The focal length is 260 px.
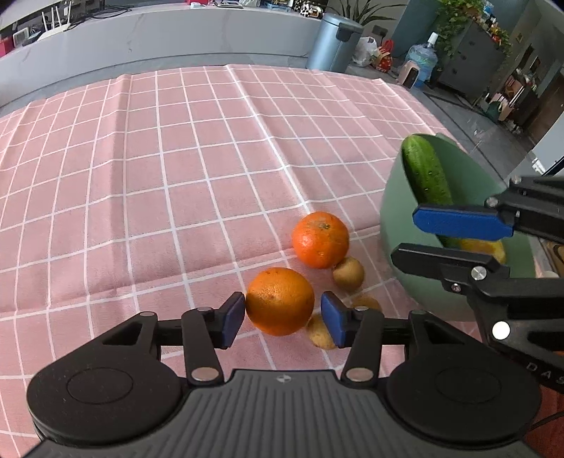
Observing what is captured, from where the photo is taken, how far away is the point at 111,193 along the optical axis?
195 millimetres

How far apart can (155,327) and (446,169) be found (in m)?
0.315

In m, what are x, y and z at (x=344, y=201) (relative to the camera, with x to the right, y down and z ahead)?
(0.062, -0.033, 0.257)

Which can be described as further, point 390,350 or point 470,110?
point 470,110

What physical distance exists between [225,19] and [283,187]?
57.54 inches

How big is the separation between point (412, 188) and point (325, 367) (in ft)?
0.525

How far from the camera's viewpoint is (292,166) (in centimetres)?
26.2

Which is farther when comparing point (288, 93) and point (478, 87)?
point (478, 87)

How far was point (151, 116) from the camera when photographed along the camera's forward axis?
0.259 metres

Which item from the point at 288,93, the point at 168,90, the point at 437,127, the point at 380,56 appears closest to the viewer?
the point at 168,90

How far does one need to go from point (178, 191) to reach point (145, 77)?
0.246m

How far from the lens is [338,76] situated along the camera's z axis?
44.7 centimetres

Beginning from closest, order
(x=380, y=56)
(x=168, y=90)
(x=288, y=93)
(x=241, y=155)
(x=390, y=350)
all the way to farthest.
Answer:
(x=390, y=350) < (x=241, y=155) < (x=168, y=90) < (x=288, y=93) < (x=380, y=56)

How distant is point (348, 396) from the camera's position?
5.1cm

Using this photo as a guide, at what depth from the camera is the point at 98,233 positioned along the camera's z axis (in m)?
0.174

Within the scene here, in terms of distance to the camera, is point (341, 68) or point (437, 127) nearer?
point (437, 127)

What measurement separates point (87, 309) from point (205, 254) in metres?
0.101

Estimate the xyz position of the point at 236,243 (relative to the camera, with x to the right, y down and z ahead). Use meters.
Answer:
(-0.036, 0.007, 0.203)

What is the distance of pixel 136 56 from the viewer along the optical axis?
1.037m

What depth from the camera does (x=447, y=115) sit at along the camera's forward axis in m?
1.753

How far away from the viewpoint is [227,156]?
251 millimetres

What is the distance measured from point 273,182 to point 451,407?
230 millimetres

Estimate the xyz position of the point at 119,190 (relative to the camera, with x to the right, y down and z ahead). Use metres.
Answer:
(-0.146, -0.039, 0.199)
